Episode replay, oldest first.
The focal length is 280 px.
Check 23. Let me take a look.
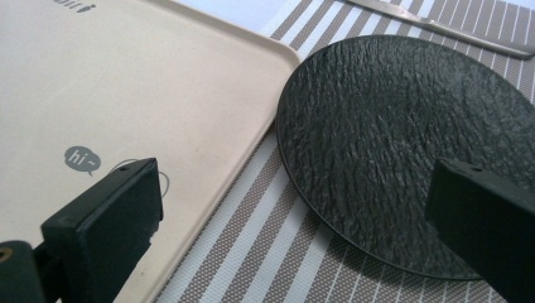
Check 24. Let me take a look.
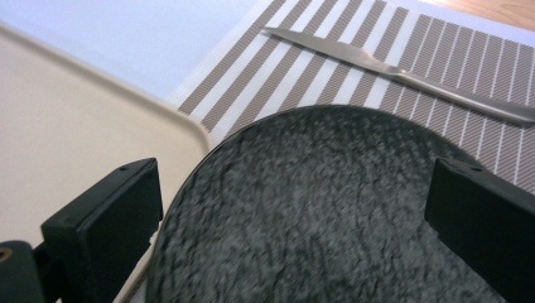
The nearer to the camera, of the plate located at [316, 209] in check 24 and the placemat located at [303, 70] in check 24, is the plate.
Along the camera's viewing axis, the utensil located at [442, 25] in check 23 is 0.29 meters out.
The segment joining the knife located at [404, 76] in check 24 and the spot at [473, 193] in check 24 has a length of 0.17 meters.
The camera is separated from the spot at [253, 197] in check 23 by 0.20 meters.
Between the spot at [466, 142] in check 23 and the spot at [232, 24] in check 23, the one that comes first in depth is the spot at [466, 142] in check 23.
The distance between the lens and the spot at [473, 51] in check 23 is 0.28 meters.
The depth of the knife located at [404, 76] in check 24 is 0.22 meters.
